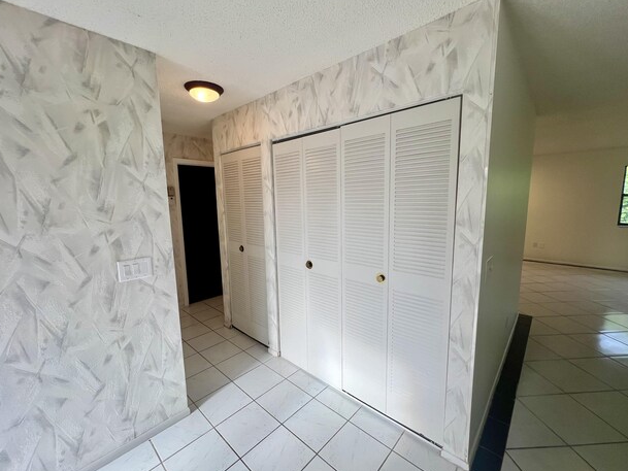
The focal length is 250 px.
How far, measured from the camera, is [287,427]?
1696mm

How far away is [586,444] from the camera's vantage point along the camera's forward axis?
154cm

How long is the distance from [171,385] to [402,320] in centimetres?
163

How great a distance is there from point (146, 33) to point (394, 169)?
1.56 meters

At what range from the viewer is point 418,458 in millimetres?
1478

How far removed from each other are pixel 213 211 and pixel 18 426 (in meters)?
3.11

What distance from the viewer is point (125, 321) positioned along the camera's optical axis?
1.50 m

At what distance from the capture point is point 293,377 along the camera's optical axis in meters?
2.19

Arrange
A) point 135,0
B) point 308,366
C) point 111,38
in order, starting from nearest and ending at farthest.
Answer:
point 135,0 → point 111,38 → point 308,366

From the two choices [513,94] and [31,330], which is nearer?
[31,330]

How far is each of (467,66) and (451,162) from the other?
45cm

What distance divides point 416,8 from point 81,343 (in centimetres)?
245

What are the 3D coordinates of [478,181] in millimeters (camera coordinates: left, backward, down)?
(-813, -1230, -263)

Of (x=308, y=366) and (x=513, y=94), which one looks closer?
(x=513, y=94)

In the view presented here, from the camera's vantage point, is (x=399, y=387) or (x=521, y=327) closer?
(x=399, y=387)

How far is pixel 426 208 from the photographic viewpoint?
142 centimetres

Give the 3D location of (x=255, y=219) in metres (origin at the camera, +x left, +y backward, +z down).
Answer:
(0.59, -2.49, -0.16)

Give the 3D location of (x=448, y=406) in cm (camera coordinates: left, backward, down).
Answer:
(-77, -143, 99)

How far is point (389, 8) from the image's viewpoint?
1.21 meters

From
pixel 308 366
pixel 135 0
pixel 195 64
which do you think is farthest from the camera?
pixel 308 366

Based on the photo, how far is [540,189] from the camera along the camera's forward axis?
19.1ft

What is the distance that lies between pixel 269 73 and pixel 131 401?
2372mm

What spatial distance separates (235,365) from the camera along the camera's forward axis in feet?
7.74
